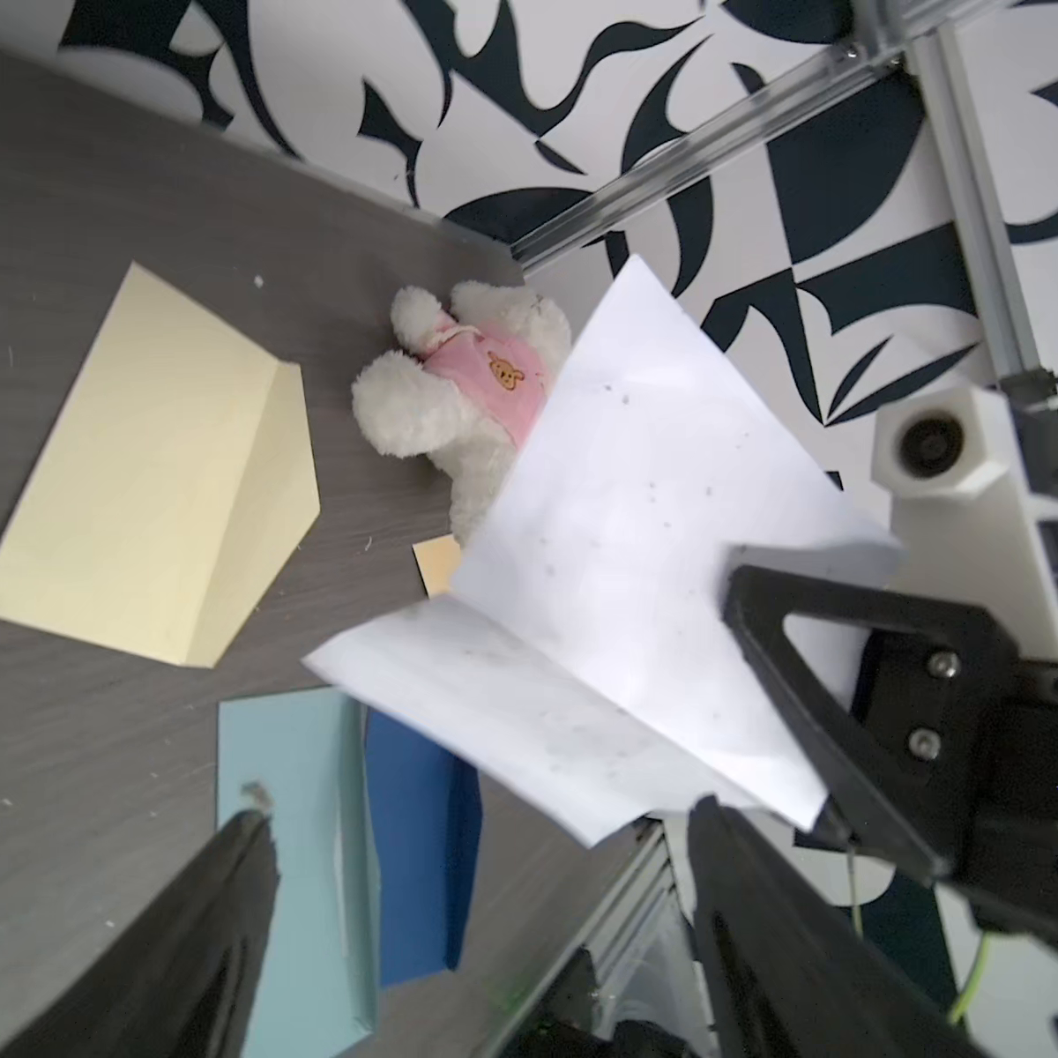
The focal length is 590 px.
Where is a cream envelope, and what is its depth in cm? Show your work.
Location: (168, 504)
Opposite edges: (100, 645), (248, 339)
Apparent size = √((248 - 100)² + (645 - 339)²) = 340 px
True size ≈ 22.4 cm
Depth = focal length × true size / apparent size = 590 × 22.4 / 340 = 38.9 cm
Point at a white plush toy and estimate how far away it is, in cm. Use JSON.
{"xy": [450, 402], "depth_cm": 48.3}
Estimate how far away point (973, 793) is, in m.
0.144
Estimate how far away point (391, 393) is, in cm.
42.8
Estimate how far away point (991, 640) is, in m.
0.152
